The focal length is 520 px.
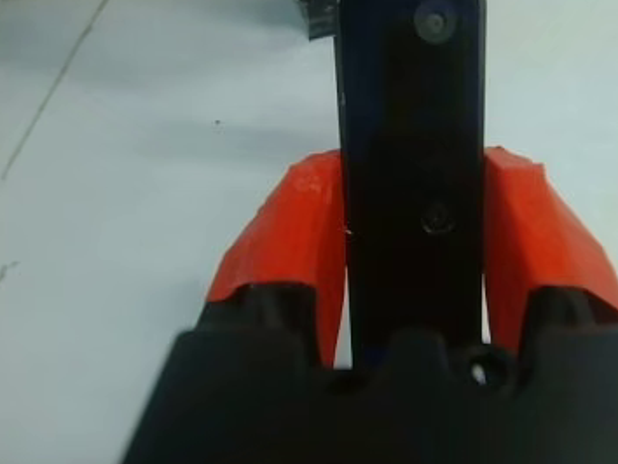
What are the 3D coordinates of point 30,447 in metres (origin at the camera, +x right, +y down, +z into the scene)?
(-0.092, 0.072, 0.198)

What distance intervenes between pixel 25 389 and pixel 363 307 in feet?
0.49

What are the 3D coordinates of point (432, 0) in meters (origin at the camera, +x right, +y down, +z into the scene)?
(0.023, -0.044, 0.095)

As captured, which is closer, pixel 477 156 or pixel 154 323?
pixel 477 156

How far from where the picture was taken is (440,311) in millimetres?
110

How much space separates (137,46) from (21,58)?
0.06m

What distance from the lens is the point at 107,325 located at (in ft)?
0.69

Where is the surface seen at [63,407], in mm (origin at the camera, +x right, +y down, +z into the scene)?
(-82, 60, 201)

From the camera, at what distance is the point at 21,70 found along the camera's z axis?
0.28m

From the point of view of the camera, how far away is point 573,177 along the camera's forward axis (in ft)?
0.59

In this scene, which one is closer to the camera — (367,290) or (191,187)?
(367,290)

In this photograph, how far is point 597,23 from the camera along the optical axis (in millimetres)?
203

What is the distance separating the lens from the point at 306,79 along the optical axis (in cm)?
23.2

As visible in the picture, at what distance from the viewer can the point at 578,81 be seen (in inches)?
7.68

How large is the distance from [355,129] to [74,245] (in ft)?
0.53

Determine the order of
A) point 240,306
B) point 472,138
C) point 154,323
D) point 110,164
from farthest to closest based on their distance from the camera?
1. point 110,164
2. point 154,323
3. point 472,138
4. point 240,306

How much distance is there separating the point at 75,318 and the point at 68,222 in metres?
0.04

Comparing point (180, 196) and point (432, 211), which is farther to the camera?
point (180, 196)

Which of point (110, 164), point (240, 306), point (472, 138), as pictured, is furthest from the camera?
point (110, 164)

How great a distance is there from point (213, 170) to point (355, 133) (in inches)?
5.07

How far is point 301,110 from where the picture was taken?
226mm

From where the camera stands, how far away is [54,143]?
0.25m
